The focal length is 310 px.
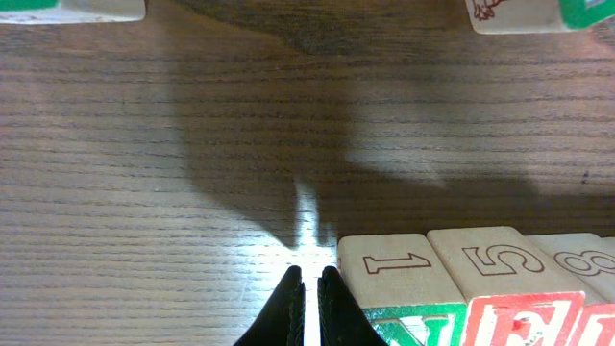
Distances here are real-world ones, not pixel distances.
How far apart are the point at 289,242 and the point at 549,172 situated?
8.7 centimetres

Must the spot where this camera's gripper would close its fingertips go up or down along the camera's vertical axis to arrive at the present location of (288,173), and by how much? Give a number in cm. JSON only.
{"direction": "up", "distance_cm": 3.4}

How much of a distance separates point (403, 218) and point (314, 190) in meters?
0.03

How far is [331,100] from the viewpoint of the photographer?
0.09 meters

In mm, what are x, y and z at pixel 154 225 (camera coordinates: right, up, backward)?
(-50, -17, -99)

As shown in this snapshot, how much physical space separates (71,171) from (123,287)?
4.5cm

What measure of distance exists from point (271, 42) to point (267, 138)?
0.03 m

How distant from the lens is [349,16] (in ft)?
0.26

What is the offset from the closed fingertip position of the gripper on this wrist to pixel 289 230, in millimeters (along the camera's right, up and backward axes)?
(-6, 15, -7)

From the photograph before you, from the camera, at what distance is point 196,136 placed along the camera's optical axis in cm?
8.9

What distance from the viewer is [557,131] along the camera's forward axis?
3.67 inches

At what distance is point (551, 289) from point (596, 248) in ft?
0.12

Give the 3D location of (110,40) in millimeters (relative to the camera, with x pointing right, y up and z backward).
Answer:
(-50, 33, -78)

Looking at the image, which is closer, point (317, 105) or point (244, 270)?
point (317, 105)

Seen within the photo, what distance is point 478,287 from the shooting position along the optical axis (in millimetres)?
84

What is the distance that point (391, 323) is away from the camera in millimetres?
81

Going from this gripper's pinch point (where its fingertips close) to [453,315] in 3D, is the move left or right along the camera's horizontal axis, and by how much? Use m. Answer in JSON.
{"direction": "right", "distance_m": 0.039}

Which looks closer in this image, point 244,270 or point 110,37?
point 110,37

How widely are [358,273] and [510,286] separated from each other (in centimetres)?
4.1

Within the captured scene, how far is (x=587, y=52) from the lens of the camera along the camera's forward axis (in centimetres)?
8.4

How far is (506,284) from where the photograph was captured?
0.08 metres

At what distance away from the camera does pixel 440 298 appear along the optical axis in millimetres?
82

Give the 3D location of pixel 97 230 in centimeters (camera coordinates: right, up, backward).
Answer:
(-6.8, -1.8, -9.9)

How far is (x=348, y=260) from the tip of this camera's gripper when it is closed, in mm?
15
